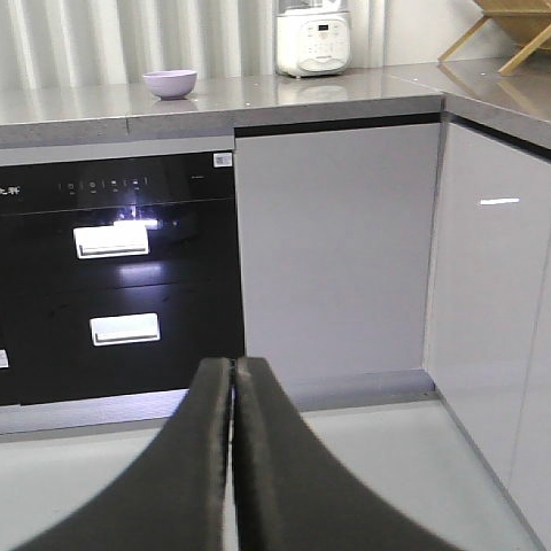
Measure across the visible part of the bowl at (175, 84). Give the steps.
True size ≈ 11.2 cm
Edge pixels: (146, 84), (193, 84)
Size in the image = 193 - 146 = 47 px
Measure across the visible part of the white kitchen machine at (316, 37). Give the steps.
True size ≈ 20.7 cm
Edge pixels: (277, 39), (349, 37)
Size in the image = √((349 - 277)² + (39 - 37)²) = 72 px
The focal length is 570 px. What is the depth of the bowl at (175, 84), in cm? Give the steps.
Depth = focal length · true size / size in the image = 570 · 11.2 / 47 = 135.8 cm
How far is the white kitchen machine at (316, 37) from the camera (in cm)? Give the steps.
Depth = focal length · true size / size in the image = 570 · 20.7 / 72 = 163.9 cm
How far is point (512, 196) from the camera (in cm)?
101.3
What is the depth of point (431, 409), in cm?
153.9
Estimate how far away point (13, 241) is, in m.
1.302
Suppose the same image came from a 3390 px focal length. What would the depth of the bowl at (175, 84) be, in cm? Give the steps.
Depth = focal length · true size / size in the image = 3390 · 11.2 / 47 = 807.8 cm
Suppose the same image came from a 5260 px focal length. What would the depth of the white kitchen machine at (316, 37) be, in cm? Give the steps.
Depth = focal length · true size / size in the image = 5260 · 20.7 / 72 = 1512.2 cm
